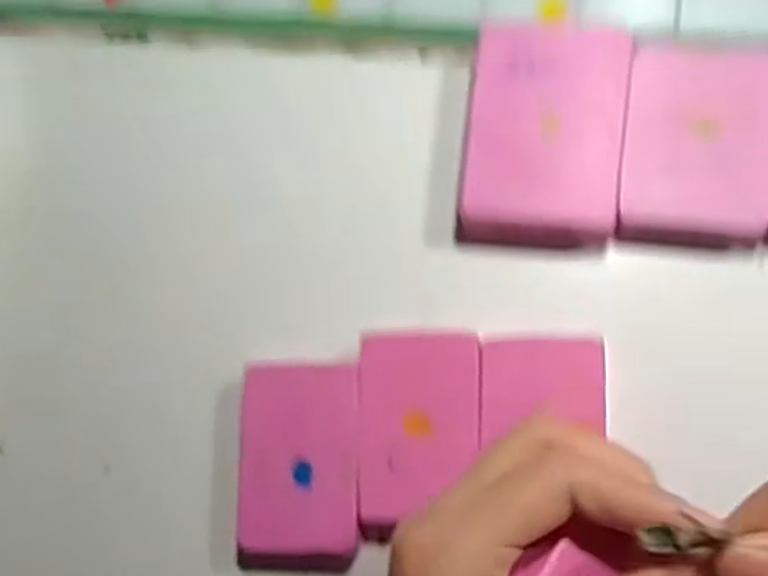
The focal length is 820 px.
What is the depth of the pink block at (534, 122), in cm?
31.5
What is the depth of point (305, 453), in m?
0.30
